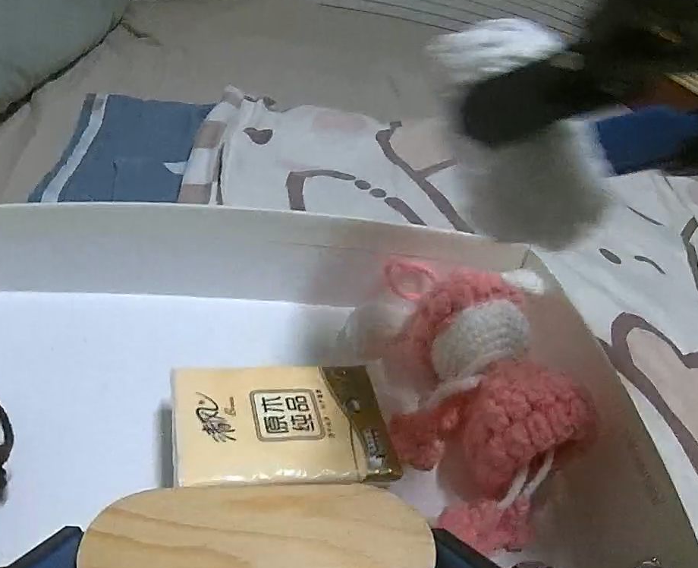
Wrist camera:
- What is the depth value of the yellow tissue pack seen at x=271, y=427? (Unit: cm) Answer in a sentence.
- Along the camera's viewing axis, the yellow tissue pack seen at x=271, y=427 is 17.5 cm out.
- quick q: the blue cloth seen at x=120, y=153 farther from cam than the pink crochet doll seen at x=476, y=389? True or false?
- true
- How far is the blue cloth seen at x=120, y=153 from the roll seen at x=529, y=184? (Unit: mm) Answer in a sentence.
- The estimated distance from the roll seen at x=529, y=184 to the blue cloth seen at x=120, y=153 is 321 mm.
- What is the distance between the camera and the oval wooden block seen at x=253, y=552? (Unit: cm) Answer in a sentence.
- From the lens, the oval wooden block seen at x=253, y=552 is about 11.2 cm away.
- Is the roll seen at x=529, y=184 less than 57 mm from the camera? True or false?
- false
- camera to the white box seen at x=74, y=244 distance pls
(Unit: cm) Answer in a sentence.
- From the lens, the white box seen at x=74, y=244 is about 23.8 cm away.
